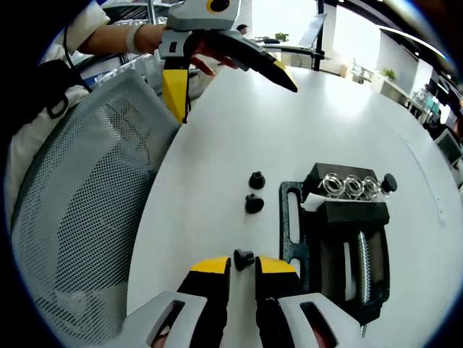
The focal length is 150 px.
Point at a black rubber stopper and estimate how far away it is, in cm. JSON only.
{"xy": [255, 203], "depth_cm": 14.8}
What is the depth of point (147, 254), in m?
0.132
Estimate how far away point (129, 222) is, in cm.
17.1
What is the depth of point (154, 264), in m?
0.126
